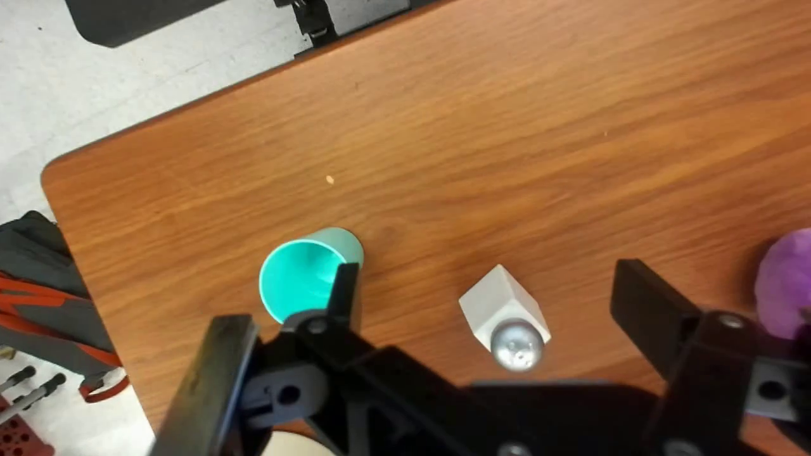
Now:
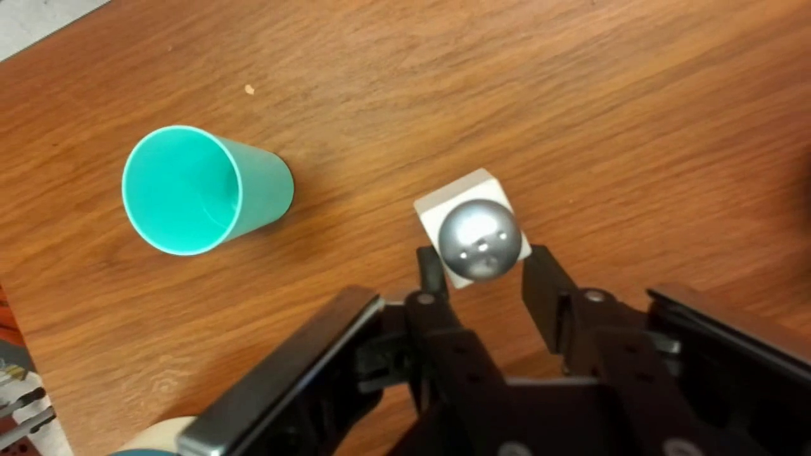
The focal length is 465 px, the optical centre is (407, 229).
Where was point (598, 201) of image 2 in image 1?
[598, 280]
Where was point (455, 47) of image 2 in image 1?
[497, 159]
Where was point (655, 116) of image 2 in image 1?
[643, 221]
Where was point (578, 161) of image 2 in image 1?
[585, 250]
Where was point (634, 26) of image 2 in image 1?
[632, 155]
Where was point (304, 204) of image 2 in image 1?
[372, 271]
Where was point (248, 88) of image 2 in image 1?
[329, 179]
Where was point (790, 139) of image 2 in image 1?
[735, 243]
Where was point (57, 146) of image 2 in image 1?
[159, 214]
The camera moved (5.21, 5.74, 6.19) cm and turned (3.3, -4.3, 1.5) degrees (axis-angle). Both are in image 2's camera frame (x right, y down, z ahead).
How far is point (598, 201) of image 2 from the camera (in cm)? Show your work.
In image 1: (598, 280)
Lens distortion: small
Without the rotation = (598, 280) rotated by (-3.3, 4.3, -1.5) degrees = (644, 304)
Shift in y = 304 − 201 = 103 px
Pixels from centre = 304 − 229 = 75 px
Depth = (focal length × move down − pixels from centre × move ahead) ÷ shift = (465 × 5.74 − 75 × 6.19) ÷ 103 = (2669.1 − 464.25) ÷ 103 = 2204.85 ÷ 103 = 21.4 cm
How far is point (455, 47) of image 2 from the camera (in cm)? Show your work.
In image 1: (497, 159)
Lens distortion: small
Without the rotation = (497, 159) rotated by (-3.3, 4.3, -1.5) degrees = (531, 182)
Shift in y = 182 − 47 = 135 px
Pixels from centre = 182 − 229 = -47 px
Depth = (focal length × move down − pixels from centre × move ahead) ÷ shift = (465 × 5.74 − (-47) × 6.19) ÷ 135 = (2669.1 − (-290.93)) ÷ 135 = 2960.03 ÷ 135 = 21.9 cm
